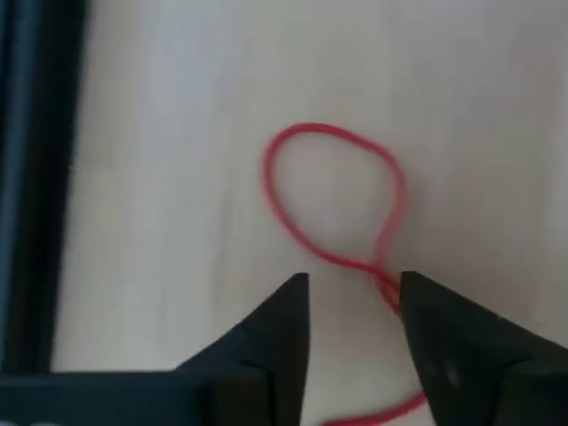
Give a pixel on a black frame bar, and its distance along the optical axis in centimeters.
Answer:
(28, 178), 13.6 centimeters

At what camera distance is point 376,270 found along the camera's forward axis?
0.110m

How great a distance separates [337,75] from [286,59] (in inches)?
0.66

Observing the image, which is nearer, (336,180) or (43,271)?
(336,180)

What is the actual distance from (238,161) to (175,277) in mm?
43

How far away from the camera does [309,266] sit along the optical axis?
11.6cm

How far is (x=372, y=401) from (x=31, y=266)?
122 millimetres

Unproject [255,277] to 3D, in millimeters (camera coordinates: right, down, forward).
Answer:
(-9, 20, 120)

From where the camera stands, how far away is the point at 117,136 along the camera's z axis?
135 mm

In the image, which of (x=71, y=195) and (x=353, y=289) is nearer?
(x=353, y=289)

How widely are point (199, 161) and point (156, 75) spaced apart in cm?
3.3

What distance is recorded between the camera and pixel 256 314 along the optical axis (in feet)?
0.258

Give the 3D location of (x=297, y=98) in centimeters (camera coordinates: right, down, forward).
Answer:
(0.4, -3.5, 11.7)

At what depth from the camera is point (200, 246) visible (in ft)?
0.411

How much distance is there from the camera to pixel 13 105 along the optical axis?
13.4cm

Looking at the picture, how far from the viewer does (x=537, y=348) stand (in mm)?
59

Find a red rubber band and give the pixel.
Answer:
(331, 194)

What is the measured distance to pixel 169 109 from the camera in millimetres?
129
